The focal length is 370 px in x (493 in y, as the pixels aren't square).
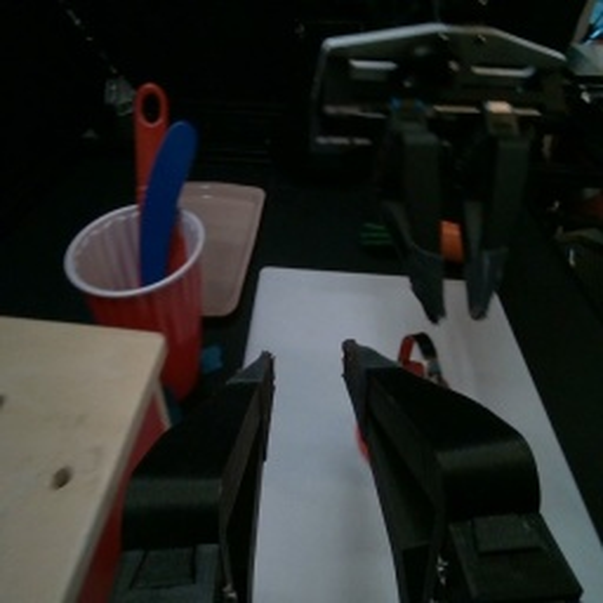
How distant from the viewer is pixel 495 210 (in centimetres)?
19.7

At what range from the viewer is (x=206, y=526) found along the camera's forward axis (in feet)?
0.228

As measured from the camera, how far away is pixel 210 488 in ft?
0.233

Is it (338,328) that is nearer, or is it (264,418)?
(264,418)

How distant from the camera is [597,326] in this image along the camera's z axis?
1.188 feet

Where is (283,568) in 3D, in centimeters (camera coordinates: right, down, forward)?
(-1.1, 12.8, 23.5)

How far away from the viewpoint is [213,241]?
1.474 ft

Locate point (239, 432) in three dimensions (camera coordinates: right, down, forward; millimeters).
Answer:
(-15, 23, 87)

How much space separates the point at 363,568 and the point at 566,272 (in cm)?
35.2

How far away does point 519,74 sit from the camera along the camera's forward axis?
0.203 meters

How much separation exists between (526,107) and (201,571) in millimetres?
234

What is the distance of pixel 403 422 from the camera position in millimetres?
89

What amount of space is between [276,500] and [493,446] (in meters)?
0.213

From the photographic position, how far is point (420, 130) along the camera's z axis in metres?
0.193

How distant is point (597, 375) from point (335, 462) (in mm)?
247

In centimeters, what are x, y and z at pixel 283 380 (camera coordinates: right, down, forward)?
(-1.5, 5.1, 32.5)

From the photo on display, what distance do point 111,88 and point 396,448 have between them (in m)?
0.786

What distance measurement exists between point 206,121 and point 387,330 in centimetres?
48.8

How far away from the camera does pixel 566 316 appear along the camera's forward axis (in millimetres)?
371

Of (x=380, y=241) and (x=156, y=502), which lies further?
(x=380, y=241)

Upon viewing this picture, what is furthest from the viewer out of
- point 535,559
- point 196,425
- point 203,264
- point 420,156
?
point 203,264

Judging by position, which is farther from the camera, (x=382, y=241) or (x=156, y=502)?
(x=382, y=241)

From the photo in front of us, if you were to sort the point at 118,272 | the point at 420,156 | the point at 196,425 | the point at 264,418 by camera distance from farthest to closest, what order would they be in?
the point at 118,272 > the point at 420,156 > the point at 264,418 > the point at 196,425
